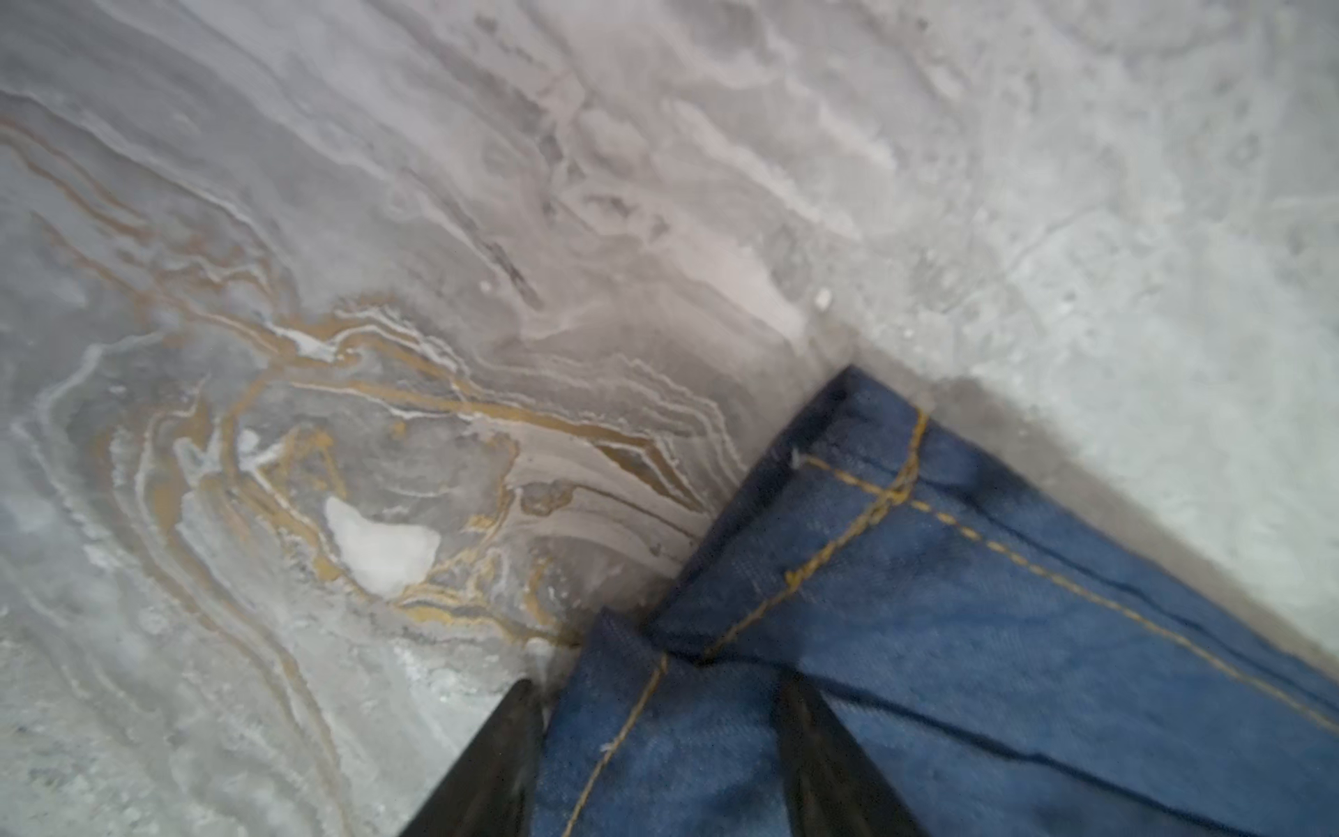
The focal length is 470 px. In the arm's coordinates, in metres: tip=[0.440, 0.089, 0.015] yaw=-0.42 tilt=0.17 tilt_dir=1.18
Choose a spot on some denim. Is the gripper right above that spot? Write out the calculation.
Denim: at (1053, 695)
Spot straight below the gripper: (657, 693)
Gap right in the picture ≈ 0.077 m
Gap up in the picture ≈ 0.002 m
Picture right, in the arm's axes = (cos(yaw), sin(yaw)) = (cos(-0.42), sin(-0.42)) = (0.913, -0.408)
Picture up, in the arm's axes = (-sin(yaw), cos(yaw)) = (0.408, 0.913)
Move = gap right × picture right + gap up × picture up = 0.077 × (0.913, -0.408) + 0.002 × (0.408, 0.913) = (0.071, -0.030) m
New position = tip + move = (0.440, 0.089) + (0.071, -0.030) = (0.511, 0.059) m
Length of the move = √(0.071² + (-0.030)²) = 0.077 m
Lined up (within 0.02 m)? 0.077 ≥ 0.02, so no
